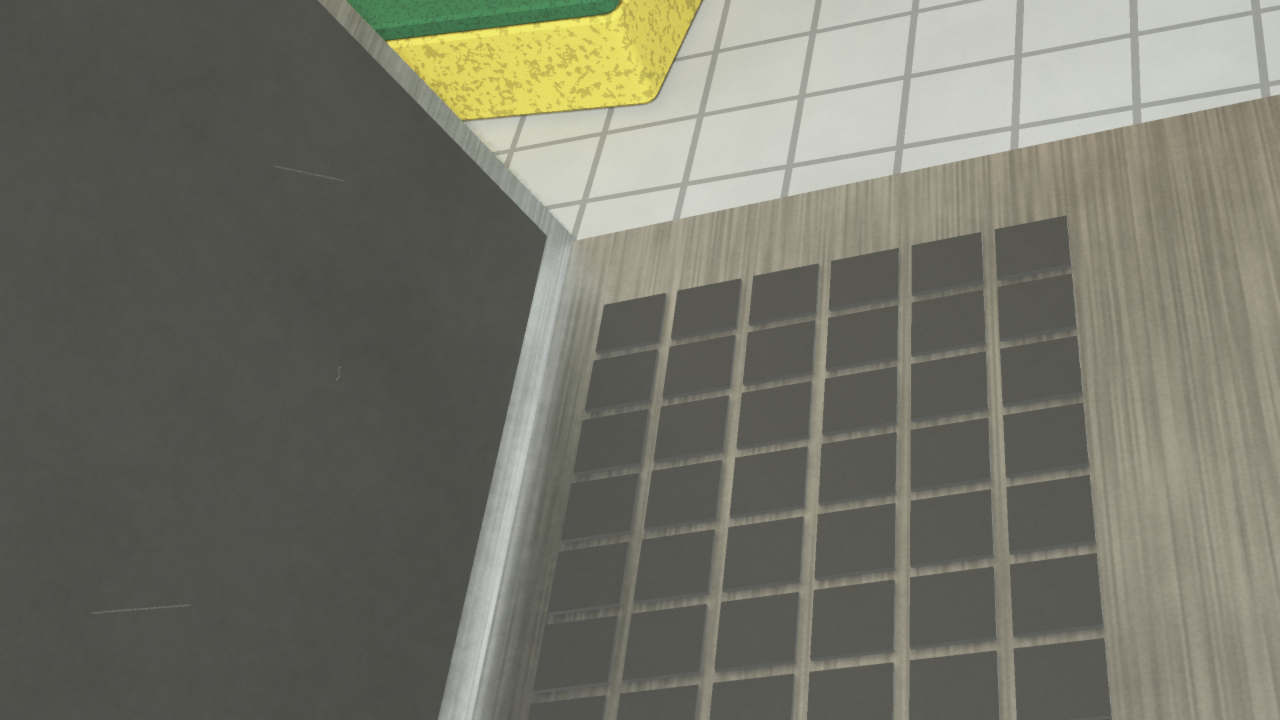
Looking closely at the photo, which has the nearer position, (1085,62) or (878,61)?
(1085,62)

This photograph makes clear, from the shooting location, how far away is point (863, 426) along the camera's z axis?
36.2 cm

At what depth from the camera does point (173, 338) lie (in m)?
0.316

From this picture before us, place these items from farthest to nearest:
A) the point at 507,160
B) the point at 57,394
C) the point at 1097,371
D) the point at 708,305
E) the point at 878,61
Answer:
the point at 507,160 → the point at 878,61 → the point at 708,305 → the point at 1097,371 → the point at 57,394

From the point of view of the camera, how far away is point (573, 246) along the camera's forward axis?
443mm

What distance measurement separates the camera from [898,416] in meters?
0.362

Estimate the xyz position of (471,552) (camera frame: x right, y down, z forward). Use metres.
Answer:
(-0.035, 0.040, 0.364)

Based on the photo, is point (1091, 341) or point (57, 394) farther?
point (1091, 341)

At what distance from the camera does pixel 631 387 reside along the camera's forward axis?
0.396 metres

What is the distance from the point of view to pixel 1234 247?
14.23 inches

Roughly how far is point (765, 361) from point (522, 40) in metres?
0.153

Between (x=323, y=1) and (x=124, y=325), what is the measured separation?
0.117 metres

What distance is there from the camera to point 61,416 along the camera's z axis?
0.947 feet

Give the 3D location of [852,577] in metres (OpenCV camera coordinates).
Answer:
(0.041, 0.042, 0.336)

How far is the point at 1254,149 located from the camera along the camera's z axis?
1.246 feet

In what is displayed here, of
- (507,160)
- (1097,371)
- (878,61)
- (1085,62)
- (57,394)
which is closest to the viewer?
(57,394)

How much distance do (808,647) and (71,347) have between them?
14.4cm

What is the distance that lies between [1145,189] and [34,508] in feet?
0.793

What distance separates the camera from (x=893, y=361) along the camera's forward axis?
1.226ft

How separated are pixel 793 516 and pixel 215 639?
119 mm

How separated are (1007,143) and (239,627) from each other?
0.748 ft

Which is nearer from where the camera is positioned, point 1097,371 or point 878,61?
point 1097,371

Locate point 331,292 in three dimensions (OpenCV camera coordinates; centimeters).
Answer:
(-6.4, -1.4, 35.8)
